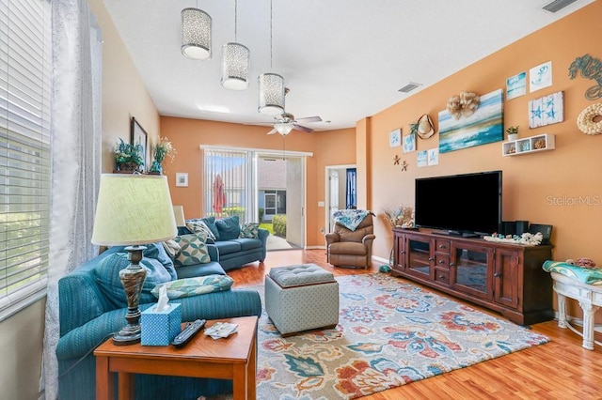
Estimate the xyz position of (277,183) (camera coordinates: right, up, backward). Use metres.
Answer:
(-0.70, 0.48, -8.11)

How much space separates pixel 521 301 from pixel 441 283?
37.8 inches

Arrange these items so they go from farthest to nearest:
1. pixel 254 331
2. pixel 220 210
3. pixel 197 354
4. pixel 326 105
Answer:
pixel 220 210 > pixel 326 105 > pixel 254 331 > pixel 197 354

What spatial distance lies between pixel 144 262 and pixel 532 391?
8.87 feet

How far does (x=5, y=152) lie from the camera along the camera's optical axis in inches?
52.4

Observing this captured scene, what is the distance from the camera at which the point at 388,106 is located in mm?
5281

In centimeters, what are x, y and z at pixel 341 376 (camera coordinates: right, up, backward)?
(28, -121, -190)

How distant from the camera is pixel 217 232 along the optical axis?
16.7ft

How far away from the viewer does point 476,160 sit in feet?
11.9

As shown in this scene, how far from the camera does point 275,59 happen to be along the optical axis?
3506 mm

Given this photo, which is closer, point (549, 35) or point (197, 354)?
point (197, 354)

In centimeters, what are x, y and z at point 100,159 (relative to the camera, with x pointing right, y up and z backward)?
(-156, 32, -216)

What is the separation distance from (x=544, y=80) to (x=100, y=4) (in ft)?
14.2

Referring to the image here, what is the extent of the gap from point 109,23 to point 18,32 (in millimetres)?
1550

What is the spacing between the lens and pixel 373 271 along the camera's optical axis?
474cm

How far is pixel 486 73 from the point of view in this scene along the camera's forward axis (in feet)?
11.4

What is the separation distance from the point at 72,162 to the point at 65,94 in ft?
1.30

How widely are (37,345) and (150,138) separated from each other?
4001 millimetres

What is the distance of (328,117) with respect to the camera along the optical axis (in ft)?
19.7

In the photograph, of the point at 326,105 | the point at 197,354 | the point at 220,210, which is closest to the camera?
the point at 197,354

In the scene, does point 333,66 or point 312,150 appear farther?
point 312,150

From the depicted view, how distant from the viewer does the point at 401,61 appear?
11.7ft

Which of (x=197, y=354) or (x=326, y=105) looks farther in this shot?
(x=326, y=105)
